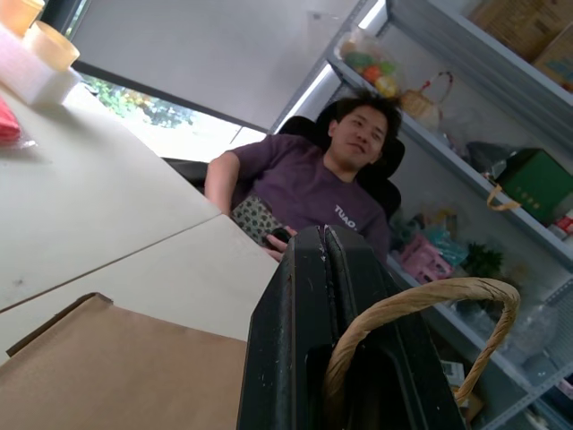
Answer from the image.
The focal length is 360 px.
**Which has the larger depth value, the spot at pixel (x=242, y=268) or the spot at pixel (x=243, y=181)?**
The spot at pixel (x=243, y=181)

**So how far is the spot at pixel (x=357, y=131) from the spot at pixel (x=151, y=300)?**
~745 millimeters

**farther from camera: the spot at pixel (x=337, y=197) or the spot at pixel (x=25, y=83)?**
The spot at pixel (x=337, y=197)

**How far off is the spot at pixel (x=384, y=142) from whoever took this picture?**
~1003 millimeters

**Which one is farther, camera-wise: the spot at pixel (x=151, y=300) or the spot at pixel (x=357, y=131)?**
The spot at pixel (x=357, y=131)

